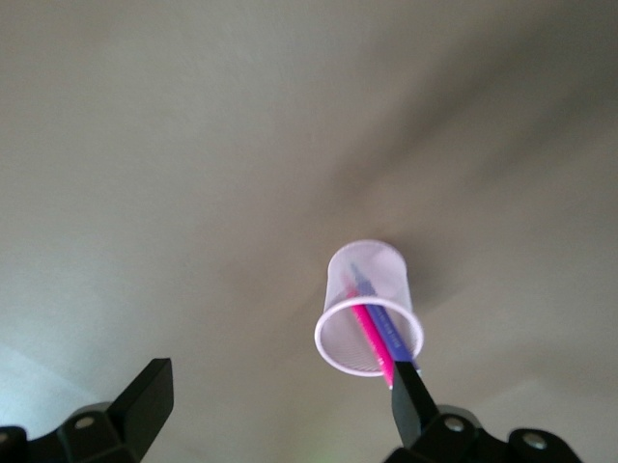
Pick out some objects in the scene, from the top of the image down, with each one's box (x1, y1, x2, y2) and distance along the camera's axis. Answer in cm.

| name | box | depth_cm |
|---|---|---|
| white mesh pen cup | [315, 240, 424, 376] | 32.2 |
| blue pen | [351, 264, 419, 370] | 29.2 |
| pink pen | [344, 276, 394, 389] | 30.1 |

